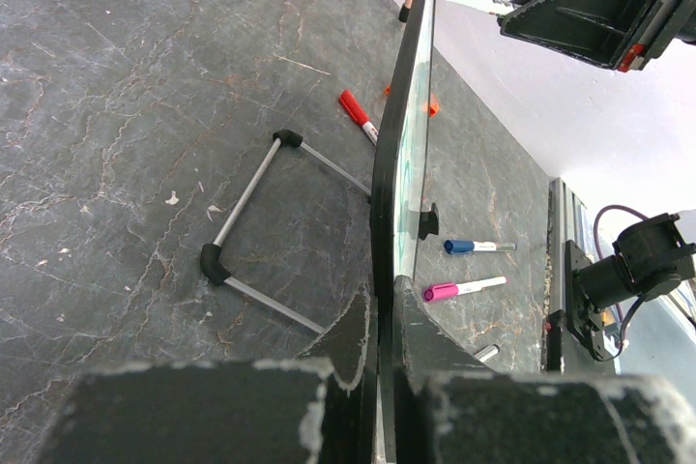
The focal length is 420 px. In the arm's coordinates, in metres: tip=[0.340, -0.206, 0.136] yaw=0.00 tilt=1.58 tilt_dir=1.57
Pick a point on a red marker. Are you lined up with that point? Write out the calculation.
Red marker: at (351, 105)
Where the gripper would land if lowered vertically: (247, 389)
Gap right in the picture ≈ 0.041 m
Gap up in the picture ≈ 0.296 m
Picture right, in the arm's axes = (cos(yaw), sin(yaw)) = (cos(0.00), sin(0.00)) = (1.000, 0.000)
Picture up, in the arm's axes = (-sin(yaw), cos(yaw)) = (0.000, 1.000)
Move = gap right × picture right + gap up × picture up = 0.041 × (1.000, 0.000) + 0.296 × (0.000, 1.000) = (0.041, 0.296) m
Goal = tip + move = (0.340, -0.206) + (0.041, 0.296) = (0.381, 0.090) m
Distance to move = √(0.041² + 0.296²) = 0.299 m
Lined up (within 0.02 m)? 0.299 ≥ 0.02, so no
